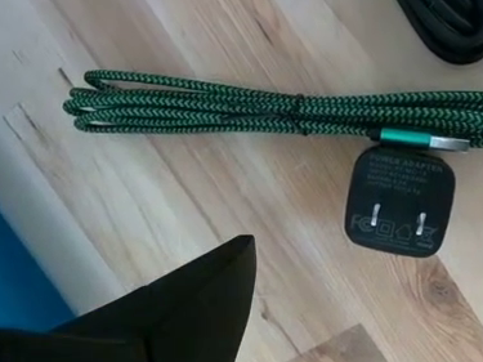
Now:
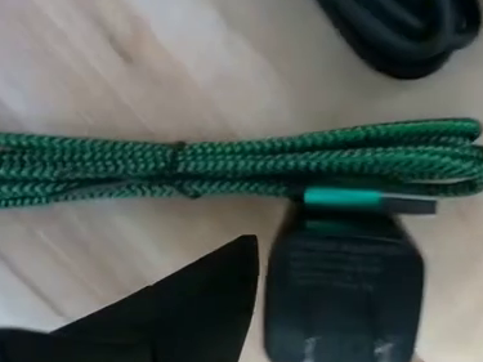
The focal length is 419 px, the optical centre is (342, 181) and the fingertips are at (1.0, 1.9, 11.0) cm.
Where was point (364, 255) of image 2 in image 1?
[416, 169]
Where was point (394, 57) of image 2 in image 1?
[447, 45]
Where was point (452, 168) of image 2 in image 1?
out of view
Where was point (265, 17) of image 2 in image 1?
[364, 15]
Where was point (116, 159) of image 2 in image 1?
[260, 101]
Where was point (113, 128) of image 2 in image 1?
[255, 85]
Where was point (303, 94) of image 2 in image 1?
[384, 71]
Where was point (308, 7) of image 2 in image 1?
[393, 9]
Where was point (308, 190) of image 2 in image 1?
[383, 129]
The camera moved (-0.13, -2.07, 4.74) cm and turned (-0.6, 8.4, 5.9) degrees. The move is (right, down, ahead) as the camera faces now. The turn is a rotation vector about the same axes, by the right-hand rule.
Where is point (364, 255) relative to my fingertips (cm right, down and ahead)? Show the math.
In image 1: (416, 169)
Lens distortion: small
Corrected for the turn = (416, 169) rotated by (0.6, -8.4, -5.9) degrees = (352, 161)
Parallax in y = 161 − 255 = -94 px
Pixels from centre = 161 − 181 = -20 px
Depth = (focal length × move down − pixels from centre × move ahead) ÷ parallax = (419 × (-2.07) − (-20) × 4.74) ÷ (-94) = (-867.33 − (-94.8)) ÷ (-94) = -772.53 ÷ (-94) = 8.2 cm
Right of the camera = (x − centre x) × depth ÷ focal length = (364 − 342) × 8.2 ÷ 419 = 0.4 cm
Down from the camera = (y − centre y) × depth ÷ focal length = (255 − 181) × 8.2 ÷ 419 = 1.4 cm
Offset = (right, down, depth) − fingertips = (0.4, 1.4, 8.2) − (1.0, 1.9, 11.0) = (-0.6, -0.5, -2.8) cm
Between the fingers? maybe
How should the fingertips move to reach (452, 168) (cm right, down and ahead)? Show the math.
In image 1: out of view, so can't triangulate
Estimated depth ≈ 9.8 cm
Right of the camera = (x − centre x) × depth ÷ focal length = (452 − 342) × 9.8 ÷ 419 = 2.6 cm
Down from the camera = (y − centre y) × depth ÷ focal length = (168 − 181) × 9.8 ÷ 419 = -0.3 cm
Offset = (right, down, depth) − fingertips = (2.6, -0.3, 9.8) − (1.0, 1.9, 11.0) = (1.6, -2.2, -1.2) cm
Between the fingers? no
